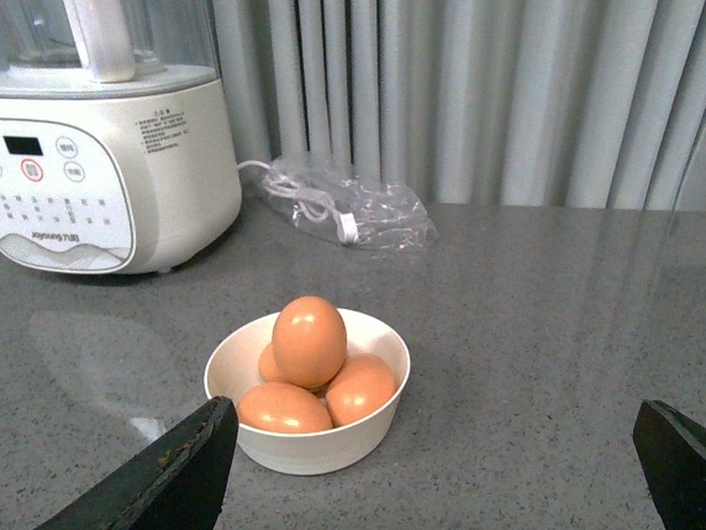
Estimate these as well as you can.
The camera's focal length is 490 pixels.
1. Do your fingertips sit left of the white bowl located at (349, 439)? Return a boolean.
false
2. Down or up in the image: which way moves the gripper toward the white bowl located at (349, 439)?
down
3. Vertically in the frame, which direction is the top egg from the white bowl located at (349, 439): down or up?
up
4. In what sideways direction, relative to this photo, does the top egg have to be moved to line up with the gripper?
right
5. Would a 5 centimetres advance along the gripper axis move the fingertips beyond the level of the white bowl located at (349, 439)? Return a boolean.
false
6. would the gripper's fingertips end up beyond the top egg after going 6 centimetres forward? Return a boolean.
false
